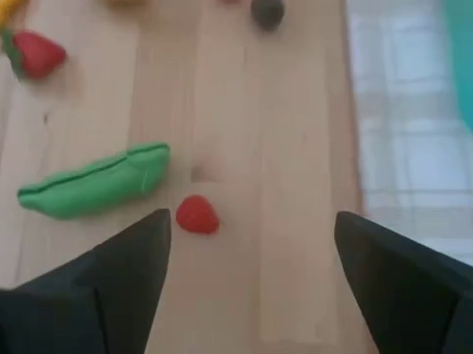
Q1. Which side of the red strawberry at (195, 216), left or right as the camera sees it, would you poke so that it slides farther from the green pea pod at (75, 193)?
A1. left

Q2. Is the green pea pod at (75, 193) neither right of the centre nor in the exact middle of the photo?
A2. yes

